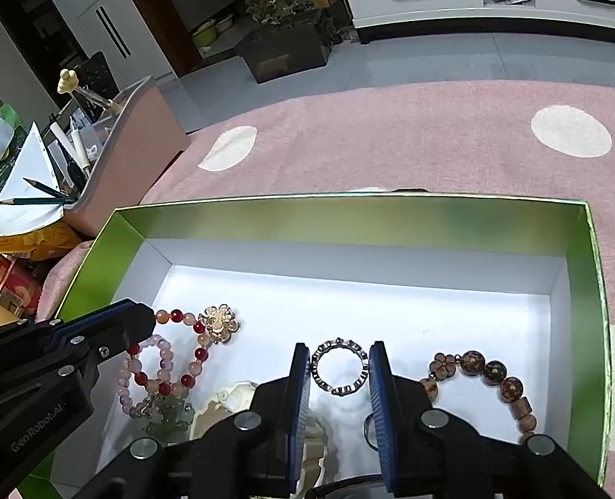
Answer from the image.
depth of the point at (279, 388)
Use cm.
~10 cm
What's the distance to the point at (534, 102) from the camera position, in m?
~0.24 m
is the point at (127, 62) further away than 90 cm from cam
yes
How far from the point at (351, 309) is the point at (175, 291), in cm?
~14 cm
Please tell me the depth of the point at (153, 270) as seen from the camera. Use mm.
~254 mm
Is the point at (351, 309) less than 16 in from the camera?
yes
